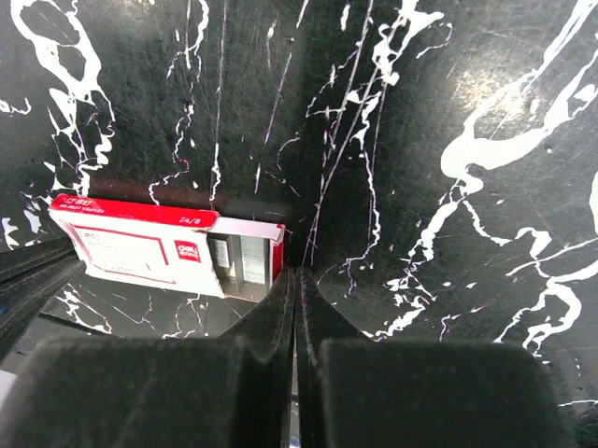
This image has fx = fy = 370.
In this photo, does point (x=44, y=58) lie less than 20 centimetres from the point the shot was taken from? Answer yes or no.
Answer:
Yes.
What's the distance to point (x=536, y=166) from the camera position (cm)? Digits only.
Answer:
10.0
Distance to point (x=484, y=274) exceeds distance to point (x=547, y=108) by how much (cm)? Digits only.
Answer:
3.9
How far would I have to move to get from point (x=547, y=108) to point (x=44, y=58) in a straight line (cm)? Digits only.
Answer:
14.4
what's the real distance point (x=205, y=275) to point (x=447, y=263)
Use cm. Digits only.
Answer:
9.3
